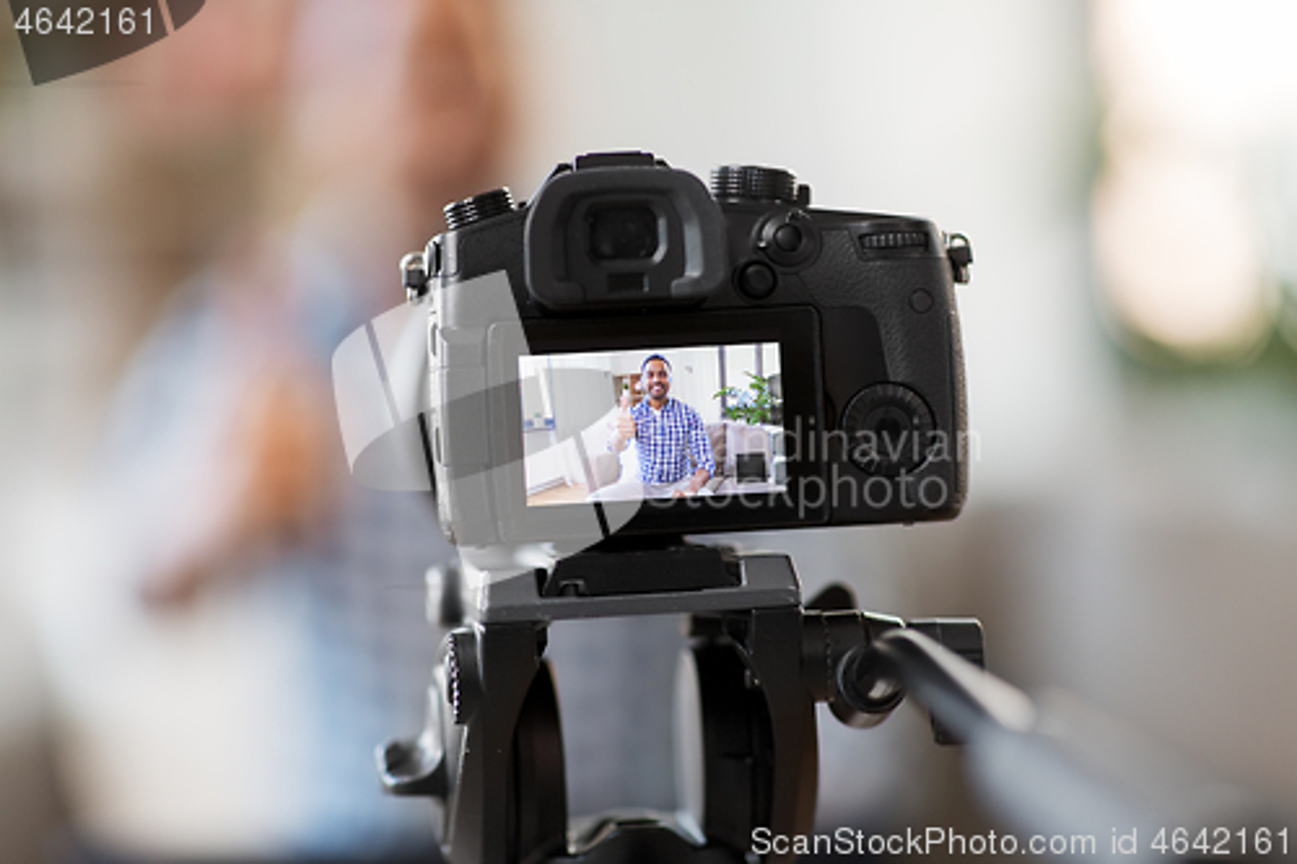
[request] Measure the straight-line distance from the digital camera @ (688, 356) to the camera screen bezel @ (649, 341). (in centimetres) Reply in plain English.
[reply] The digital camera @ (688, 356) and the camera screen bezel @ (649, 341) sit about 1.1 centimetres from each other.
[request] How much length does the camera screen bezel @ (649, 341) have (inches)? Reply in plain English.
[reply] The longest visible dimension of the camera screen bezel @ (649, 341) is 3.2 inches.
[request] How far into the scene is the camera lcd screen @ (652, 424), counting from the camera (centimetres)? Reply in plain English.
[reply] The camera lcd screen @ (652, 424) appears at a camera distance of 36.1 centimetres.
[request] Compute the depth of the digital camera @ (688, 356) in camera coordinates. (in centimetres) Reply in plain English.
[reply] In this image, the depth of the digital camera @ (688, 356) is roughly 36.1 centimetres.
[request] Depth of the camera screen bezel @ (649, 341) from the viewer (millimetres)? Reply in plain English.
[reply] The camera sees the camera screen bezel @ (649, 341) at a depth of 357 millimetres.
